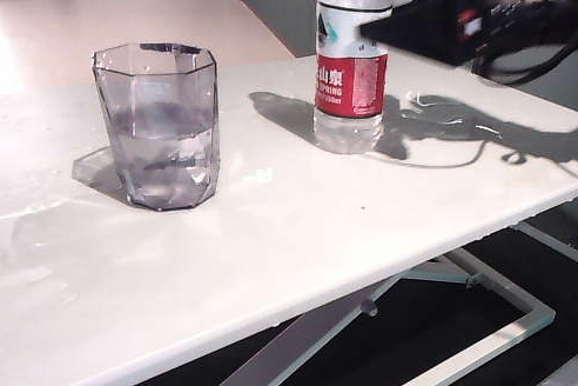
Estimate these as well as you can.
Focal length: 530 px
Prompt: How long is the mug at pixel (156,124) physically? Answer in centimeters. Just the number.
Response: 12.2

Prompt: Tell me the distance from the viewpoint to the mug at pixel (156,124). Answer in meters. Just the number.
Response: 0.359

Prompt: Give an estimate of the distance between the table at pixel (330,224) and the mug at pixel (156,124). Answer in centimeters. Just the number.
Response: 13.9

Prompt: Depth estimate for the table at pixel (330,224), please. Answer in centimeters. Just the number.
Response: 40.3

